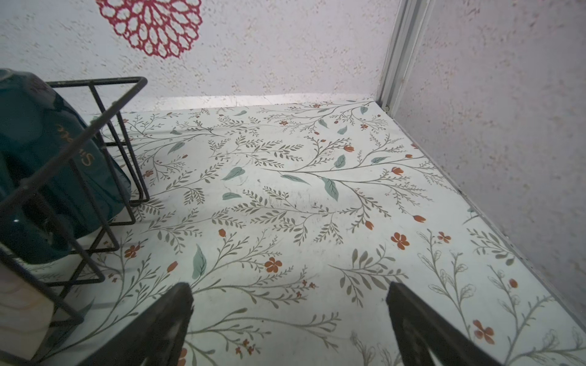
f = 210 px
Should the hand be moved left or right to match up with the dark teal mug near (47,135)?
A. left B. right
A. left
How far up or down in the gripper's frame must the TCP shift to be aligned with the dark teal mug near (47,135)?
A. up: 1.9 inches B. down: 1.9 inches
A. up: 1.9 inches
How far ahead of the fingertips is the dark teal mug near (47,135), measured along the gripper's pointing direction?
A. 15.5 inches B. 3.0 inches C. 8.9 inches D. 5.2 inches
B. 3.0 inches
